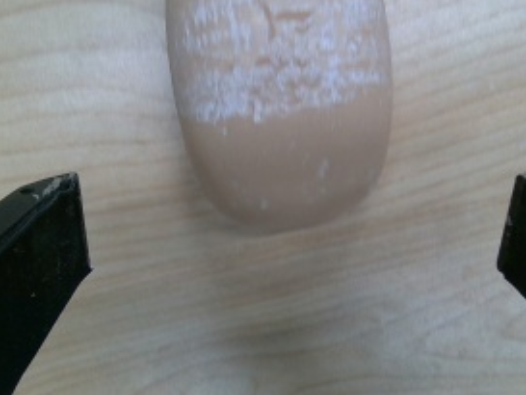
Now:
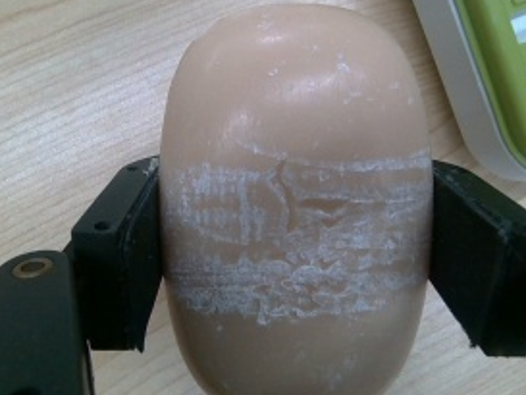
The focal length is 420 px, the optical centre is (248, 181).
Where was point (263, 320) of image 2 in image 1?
moved
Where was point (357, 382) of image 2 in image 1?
moved
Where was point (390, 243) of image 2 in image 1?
moved
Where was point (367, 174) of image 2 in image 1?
moved
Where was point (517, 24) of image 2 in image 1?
out of view
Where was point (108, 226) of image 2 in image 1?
on the gripper
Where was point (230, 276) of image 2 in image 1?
moved
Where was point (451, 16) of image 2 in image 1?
out of view
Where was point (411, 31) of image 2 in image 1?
out of view
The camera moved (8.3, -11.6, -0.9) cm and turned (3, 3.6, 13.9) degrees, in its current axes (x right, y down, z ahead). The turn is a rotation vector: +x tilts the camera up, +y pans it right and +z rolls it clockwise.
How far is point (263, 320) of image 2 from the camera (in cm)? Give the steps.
Same point in image 1: it moved, so can't triangulate
Depth: about 7.2 cm
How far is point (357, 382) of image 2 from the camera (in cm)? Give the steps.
Same point in image 1: it moved, so can't triangulate
Depth: about 7.6 cm
